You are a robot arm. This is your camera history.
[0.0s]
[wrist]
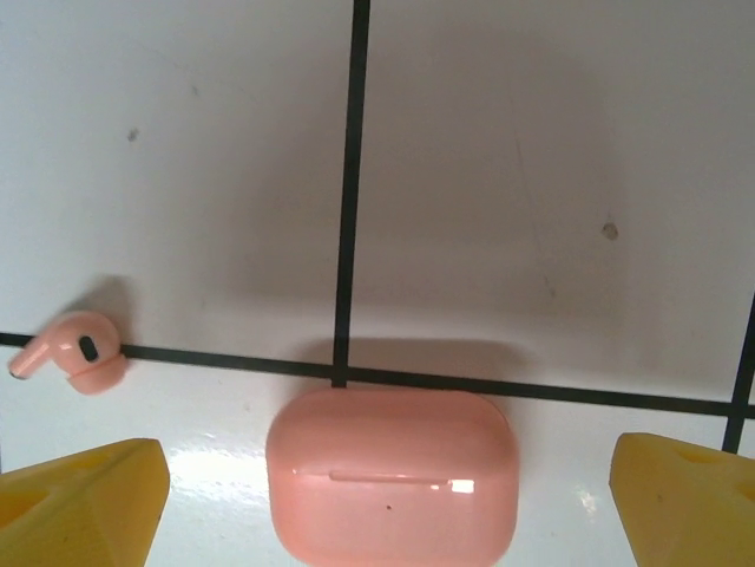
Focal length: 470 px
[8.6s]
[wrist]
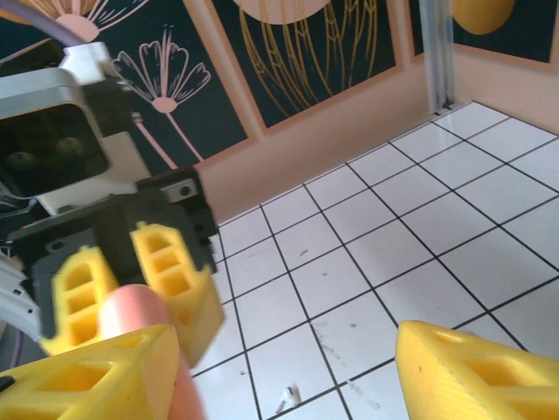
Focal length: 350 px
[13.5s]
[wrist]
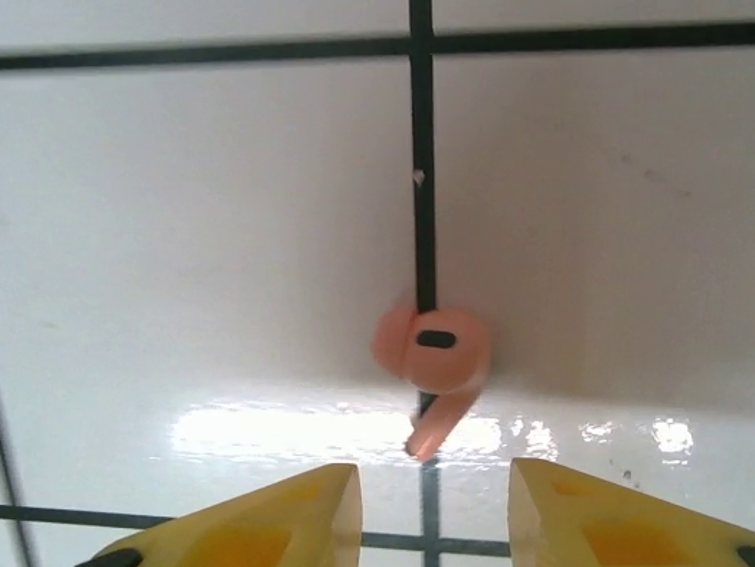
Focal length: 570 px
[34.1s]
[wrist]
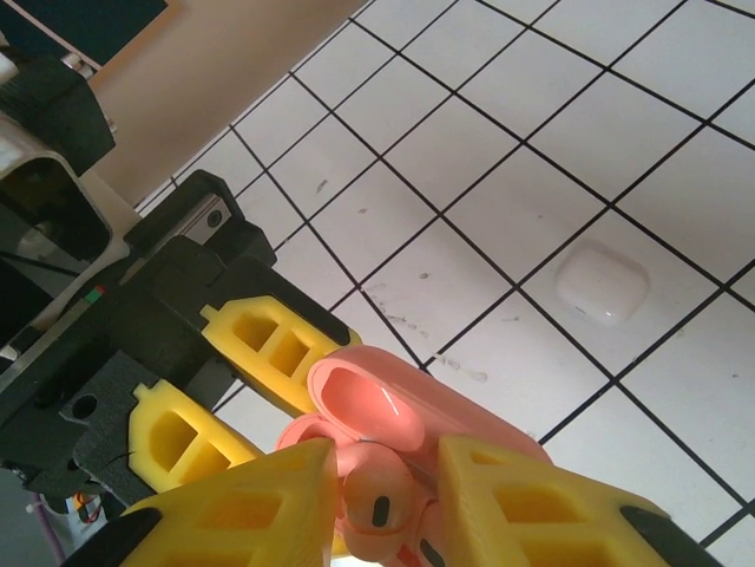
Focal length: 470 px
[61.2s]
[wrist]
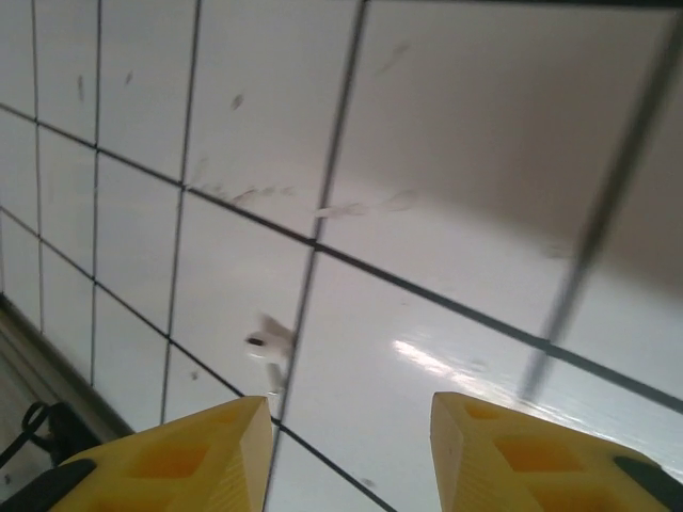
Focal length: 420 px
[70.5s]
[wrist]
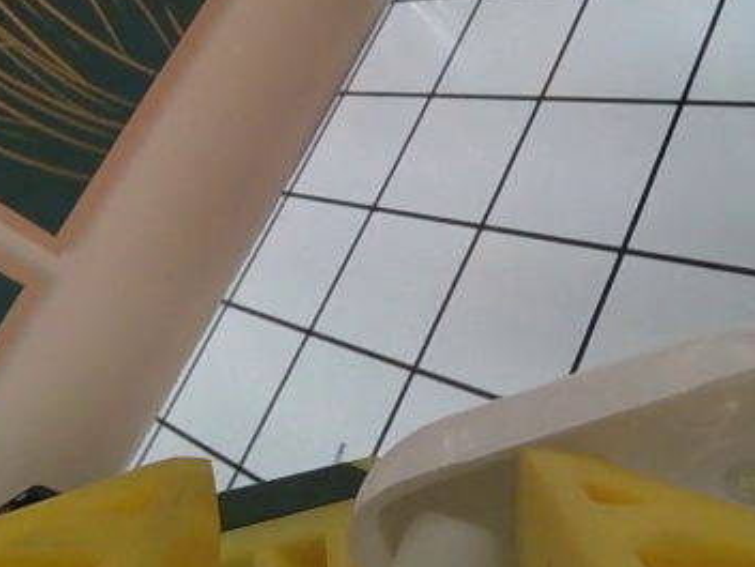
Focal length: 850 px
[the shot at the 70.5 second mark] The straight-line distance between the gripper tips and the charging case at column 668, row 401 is 3 cm.
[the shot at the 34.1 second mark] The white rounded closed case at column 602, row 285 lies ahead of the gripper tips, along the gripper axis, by 25 cm.
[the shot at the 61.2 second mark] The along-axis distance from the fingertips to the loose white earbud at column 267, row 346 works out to 9 cm.
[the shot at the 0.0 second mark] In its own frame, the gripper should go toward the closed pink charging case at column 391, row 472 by 0 cm right and 1 cm down.
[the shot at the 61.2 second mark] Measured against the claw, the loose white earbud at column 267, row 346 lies left.
